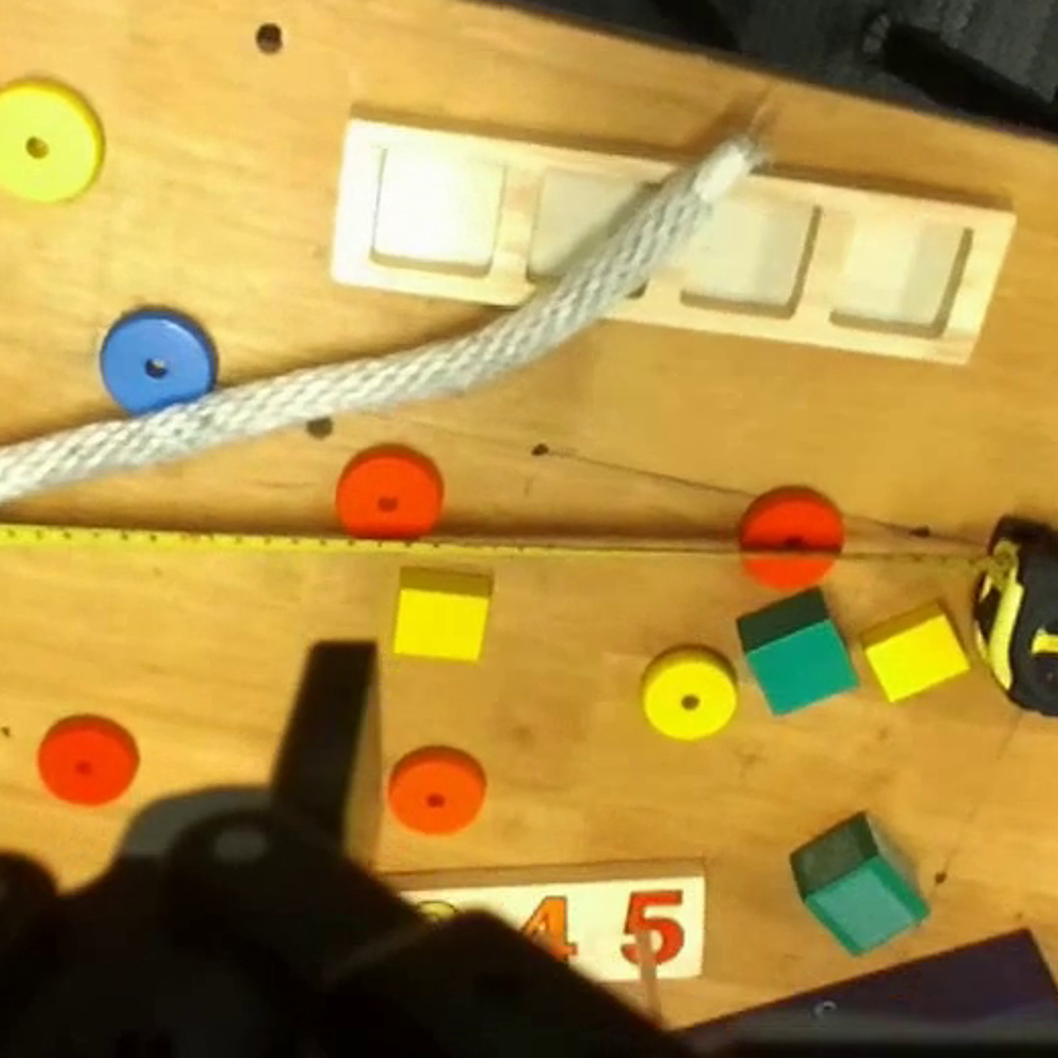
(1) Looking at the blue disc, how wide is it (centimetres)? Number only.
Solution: 3.9
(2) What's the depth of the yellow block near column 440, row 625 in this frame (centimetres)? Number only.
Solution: 53.7
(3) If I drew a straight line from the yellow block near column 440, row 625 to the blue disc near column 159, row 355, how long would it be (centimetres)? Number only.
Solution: 13.7
